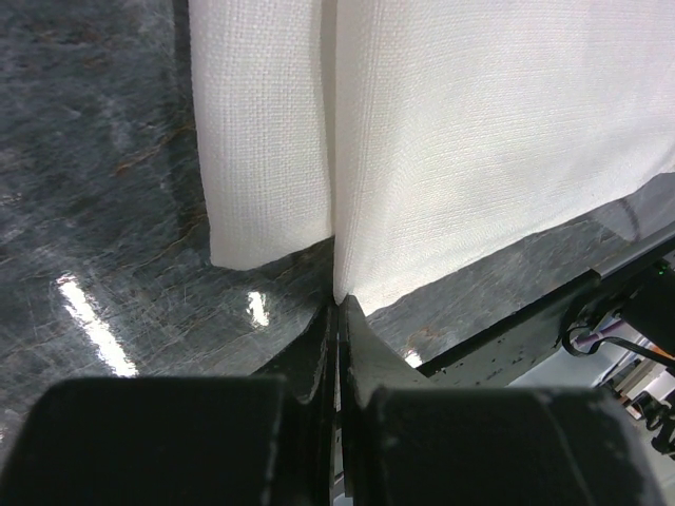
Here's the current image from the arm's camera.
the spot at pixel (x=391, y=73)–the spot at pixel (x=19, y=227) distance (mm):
85
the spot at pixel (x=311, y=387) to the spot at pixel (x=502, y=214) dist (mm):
127
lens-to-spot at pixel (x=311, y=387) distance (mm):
73
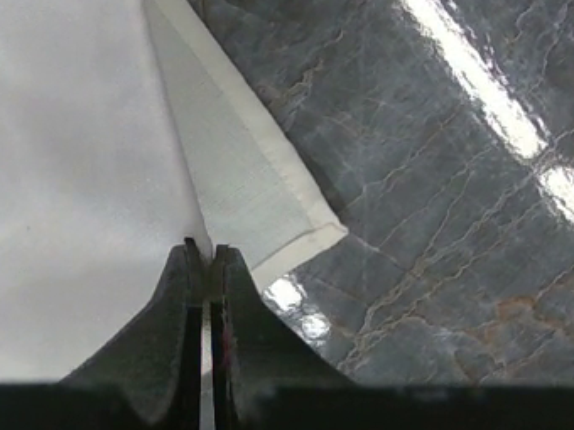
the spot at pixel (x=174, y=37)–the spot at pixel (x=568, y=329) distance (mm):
182
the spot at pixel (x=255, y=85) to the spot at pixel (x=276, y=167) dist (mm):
32
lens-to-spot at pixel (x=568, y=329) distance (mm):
262
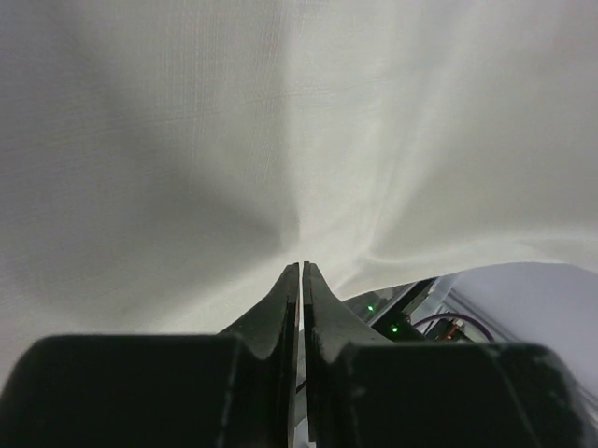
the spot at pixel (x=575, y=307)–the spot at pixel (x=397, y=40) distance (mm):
635
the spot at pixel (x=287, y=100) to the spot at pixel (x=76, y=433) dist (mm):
102
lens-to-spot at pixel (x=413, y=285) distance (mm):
463
